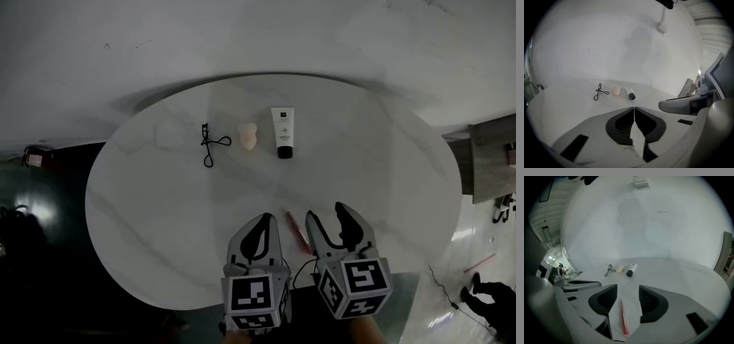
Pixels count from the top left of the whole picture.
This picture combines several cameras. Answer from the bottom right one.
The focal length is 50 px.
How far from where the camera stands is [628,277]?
253 mm

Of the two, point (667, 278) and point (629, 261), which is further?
point (629, 261)

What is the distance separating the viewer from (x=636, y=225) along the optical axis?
0.296 m

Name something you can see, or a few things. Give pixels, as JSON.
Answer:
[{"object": "red makeup pencil", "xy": [623, 317]}]

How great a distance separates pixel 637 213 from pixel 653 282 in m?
0.408

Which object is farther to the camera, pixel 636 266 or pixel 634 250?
pixel 634 250

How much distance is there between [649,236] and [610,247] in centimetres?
35.4

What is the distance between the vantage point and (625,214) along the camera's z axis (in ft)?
0.907

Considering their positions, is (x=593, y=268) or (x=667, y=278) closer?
(x=667, y=278)

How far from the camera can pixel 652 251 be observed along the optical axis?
1.132 ft

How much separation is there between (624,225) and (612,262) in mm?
336

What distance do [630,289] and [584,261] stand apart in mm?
1052

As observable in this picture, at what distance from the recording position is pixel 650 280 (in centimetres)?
20.5

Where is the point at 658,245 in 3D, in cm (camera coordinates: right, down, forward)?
(21.0, -9.7, 31.2)

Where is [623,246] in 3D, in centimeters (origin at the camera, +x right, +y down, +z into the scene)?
(-4.4, -10.3, 40.3)

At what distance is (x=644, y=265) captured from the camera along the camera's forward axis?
0.990 ft

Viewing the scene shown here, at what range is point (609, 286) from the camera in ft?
0.302

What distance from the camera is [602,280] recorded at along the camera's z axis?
0.277m
